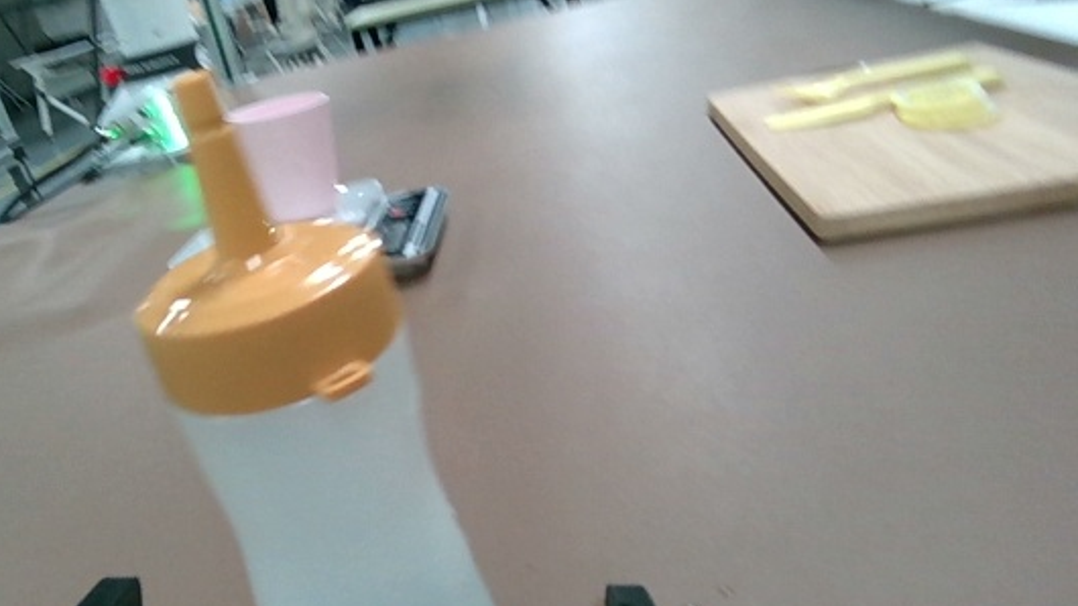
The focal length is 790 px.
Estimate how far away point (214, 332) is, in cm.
13.8
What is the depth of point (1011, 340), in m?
0.34
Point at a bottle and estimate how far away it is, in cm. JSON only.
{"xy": [275, 340], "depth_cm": 13.9}
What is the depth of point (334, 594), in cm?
16.5
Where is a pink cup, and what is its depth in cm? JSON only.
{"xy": [285, 131], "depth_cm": 56.7}
